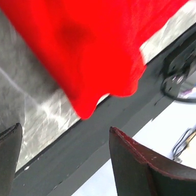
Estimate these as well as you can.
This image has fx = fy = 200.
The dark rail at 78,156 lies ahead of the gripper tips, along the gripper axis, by 21 mm.
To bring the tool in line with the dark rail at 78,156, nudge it right.
